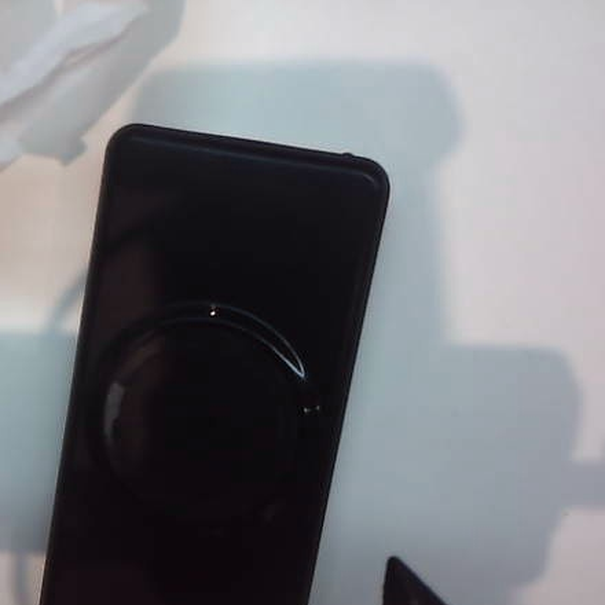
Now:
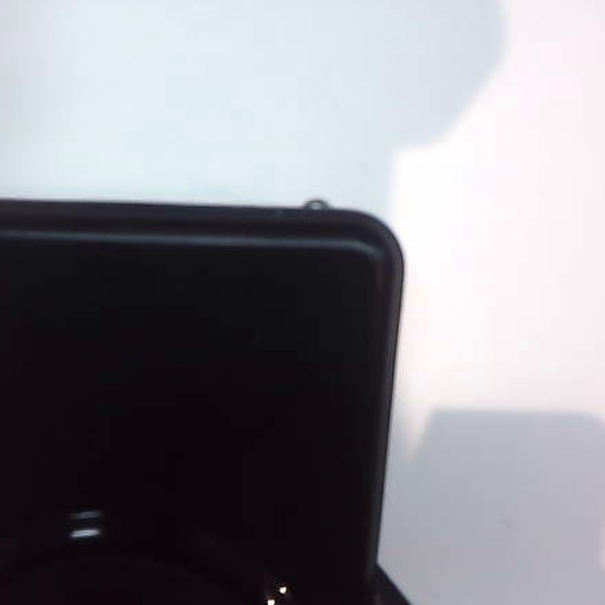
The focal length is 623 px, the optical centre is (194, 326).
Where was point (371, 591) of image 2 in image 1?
on the gripper
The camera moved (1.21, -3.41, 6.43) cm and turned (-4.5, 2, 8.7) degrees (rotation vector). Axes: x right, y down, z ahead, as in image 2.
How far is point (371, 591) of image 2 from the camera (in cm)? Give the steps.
Same point in image 1: it moves with the camera, so can't triangulate
Estimated depth ≈ 8.9 cm
